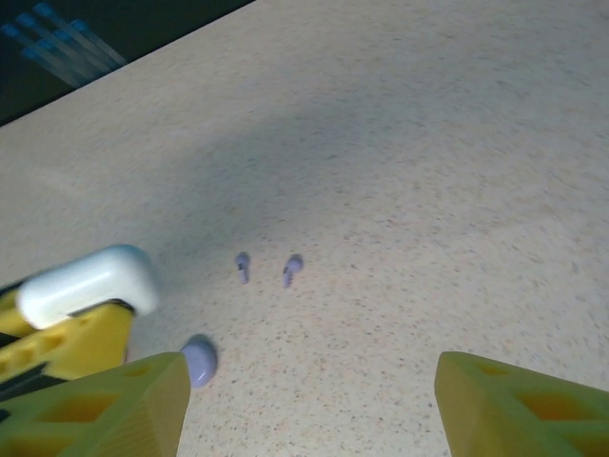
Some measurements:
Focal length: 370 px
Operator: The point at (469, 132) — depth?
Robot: The camera is 370 millimetres from the point at (469, 132).
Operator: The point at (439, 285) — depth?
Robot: The camera is 346 millimetres from the point at (439, 285).
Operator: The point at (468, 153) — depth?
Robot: The camera is 365 millimetres from the point at (468, 153).
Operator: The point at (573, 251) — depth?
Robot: The camera is 311 millimetres from the point at (573, 251).
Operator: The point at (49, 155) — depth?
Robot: The camera is 647 millimetres from the point at (49, 155).
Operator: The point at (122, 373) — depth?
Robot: The camera is 78 millimetres from the point at (122, 373).
